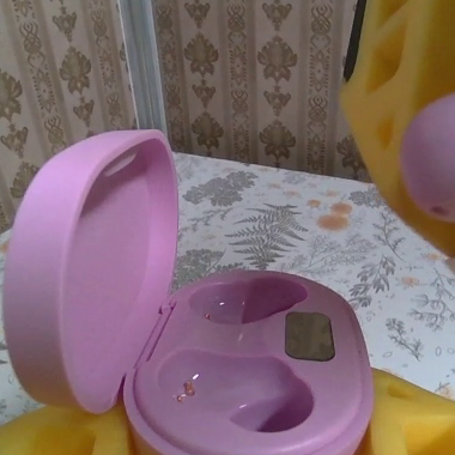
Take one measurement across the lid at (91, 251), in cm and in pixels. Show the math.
Real size ~ 4.1 cm
Endpoints: (63, 405), (115, 130)
Apparent size = sqrt((115 - 63)**2 + (405 - 130)**2) = 280 px
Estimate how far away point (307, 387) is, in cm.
7.0
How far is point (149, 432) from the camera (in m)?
0.063
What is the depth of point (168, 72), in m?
0.849
